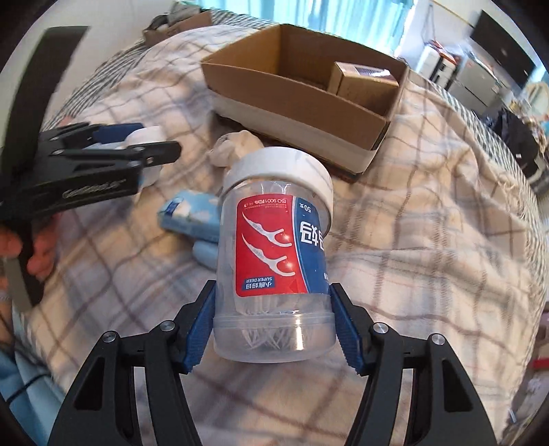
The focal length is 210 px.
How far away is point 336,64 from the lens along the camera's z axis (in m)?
0.171

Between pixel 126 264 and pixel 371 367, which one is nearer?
pixel 371 367

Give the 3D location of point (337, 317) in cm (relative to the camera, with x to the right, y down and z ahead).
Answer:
(2.9, 4.0, 8.9)

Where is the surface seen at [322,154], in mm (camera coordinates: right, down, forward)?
(54, -85, 223)

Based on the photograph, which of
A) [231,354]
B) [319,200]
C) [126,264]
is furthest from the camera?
[126,264]

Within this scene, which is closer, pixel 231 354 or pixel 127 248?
pixel 231 354

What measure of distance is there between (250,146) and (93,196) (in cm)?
16.7

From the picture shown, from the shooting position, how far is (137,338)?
0.065 metres

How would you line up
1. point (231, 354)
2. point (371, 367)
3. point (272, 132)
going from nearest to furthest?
point (371, 367) < point (231, 354) < point (272, 132)

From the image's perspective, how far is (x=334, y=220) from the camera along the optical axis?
212 mm

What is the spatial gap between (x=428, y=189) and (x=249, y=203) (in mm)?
227

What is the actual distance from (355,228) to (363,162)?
0.071m

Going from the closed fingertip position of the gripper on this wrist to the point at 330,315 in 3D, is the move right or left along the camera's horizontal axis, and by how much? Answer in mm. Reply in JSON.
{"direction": "right", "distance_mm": 25}

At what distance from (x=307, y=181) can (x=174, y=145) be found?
115 mm

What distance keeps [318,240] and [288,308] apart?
40 mm

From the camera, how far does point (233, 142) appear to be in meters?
0.211

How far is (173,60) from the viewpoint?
281 millimetres

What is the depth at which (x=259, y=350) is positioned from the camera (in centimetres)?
7.6

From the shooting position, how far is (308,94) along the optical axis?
0.161 meters

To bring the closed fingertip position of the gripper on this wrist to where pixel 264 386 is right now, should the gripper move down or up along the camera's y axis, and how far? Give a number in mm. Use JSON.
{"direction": "down", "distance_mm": 57}

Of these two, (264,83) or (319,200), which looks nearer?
(319,200)

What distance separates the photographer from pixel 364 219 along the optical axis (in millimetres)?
201

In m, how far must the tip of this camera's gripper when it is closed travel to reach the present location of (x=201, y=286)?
0.072

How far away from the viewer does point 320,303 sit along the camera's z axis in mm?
89

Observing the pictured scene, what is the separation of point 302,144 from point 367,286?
0.542ft

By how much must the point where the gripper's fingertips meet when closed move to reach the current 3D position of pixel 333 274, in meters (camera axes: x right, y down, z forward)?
(0.044, -0.002, 0.028)

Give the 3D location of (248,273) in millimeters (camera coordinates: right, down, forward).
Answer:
(-11, 19, 88)
